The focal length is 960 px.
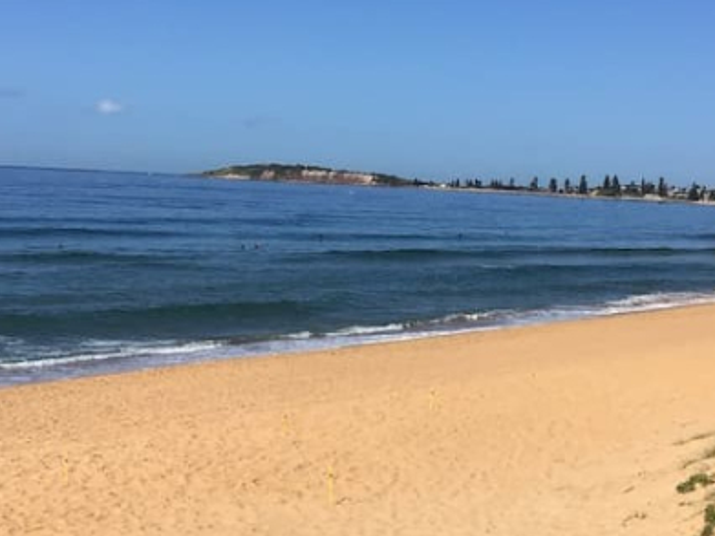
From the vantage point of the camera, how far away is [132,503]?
11.7 m

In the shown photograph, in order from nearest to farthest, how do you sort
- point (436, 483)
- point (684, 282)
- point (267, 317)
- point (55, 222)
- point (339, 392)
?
point (436, 483) → point (339, 392) → point (267, 317) → point (684, 282) → point (55, 222)

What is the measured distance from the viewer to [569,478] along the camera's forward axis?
1251 centimetres

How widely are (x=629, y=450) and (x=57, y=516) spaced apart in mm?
7763

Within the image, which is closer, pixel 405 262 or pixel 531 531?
pixel 531 531

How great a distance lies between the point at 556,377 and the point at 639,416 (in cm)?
340

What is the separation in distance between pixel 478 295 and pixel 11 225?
32.1m

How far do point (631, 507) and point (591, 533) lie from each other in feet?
2.83

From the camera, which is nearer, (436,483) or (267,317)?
(436,483)

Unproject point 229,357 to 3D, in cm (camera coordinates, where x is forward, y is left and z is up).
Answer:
(2283, 304, -214)

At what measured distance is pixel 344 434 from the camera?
14.9m

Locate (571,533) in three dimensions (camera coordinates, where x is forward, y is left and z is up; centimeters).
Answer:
(1022, -230, -285)

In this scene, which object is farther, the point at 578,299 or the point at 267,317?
the point at 578,299

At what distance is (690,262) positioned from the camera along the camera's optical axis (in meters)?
54.0

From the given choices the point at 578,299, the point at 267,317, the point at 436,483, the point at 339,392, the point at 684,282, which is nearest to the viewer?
the point at 436,483

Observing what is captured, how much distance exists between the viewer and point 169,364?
21721 mm

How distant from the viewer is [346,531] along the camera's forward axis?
10.6m

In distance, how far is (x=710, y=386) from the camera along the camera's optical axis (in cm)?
1789

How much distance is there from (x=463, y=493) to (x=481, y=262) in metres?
37.1

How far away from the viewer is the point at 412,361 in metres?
21.8

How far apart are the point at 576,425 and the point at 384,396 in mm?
3768

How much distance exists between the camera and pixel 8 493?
1198 centimetres

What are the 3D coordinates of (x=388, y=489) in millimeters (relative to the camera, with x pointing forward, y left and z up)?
(12316, -402, -2855)
